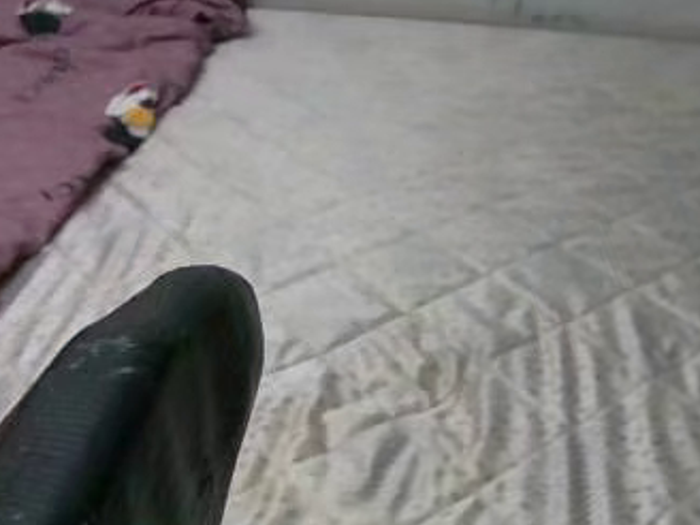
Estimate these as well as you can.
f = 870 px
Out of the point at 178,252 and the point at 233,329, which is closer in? The point at 233,329.
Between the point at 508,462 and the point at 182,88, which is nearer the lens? The point at 508,462.
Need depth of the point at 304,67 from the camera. 1212 millimeters.
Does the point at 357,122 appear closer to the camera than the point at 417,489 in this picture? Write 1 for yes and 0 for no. 0
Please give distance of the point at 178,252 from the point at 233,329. 751 millimeters.
